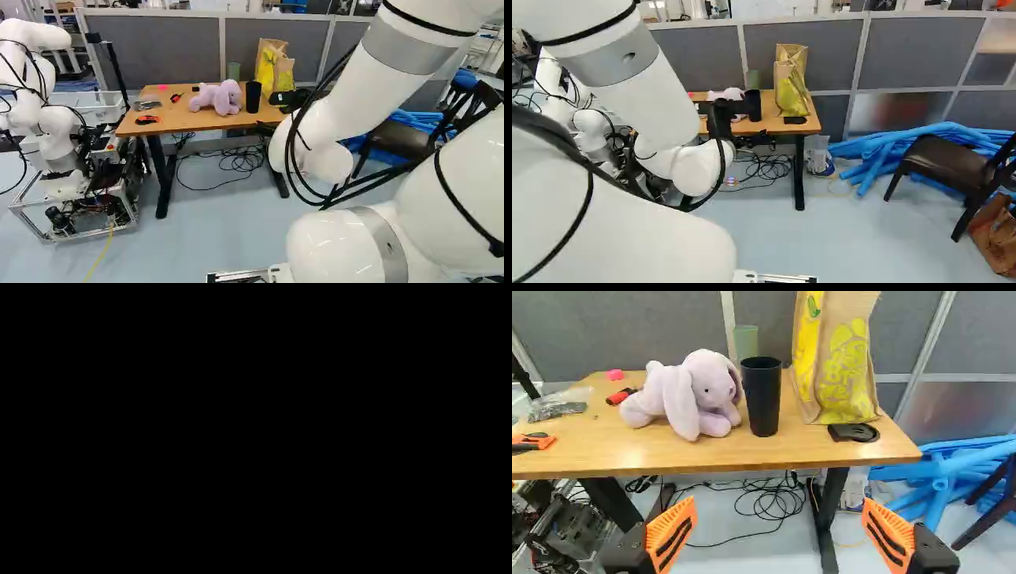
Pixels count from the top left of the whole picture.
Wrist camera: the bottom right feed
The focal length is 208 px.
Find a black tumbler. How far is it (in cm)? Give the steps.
Location: (759, 399)
Endpoints: (761, 356), (761, 436)
Size in pixels = 436 - 356 = 80 px
True size ≈ 18.1 cm
Distance = focal length * true size / size in pixels = 208 * 18.1 / 80 = 47.1 cm
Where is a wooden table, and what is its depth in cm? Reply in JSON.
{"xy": [779, 452], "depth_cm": 46.9}
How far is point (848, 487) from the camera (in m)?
1.085
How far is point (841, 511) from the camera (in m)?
1.174
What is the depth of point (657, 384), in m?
0.496
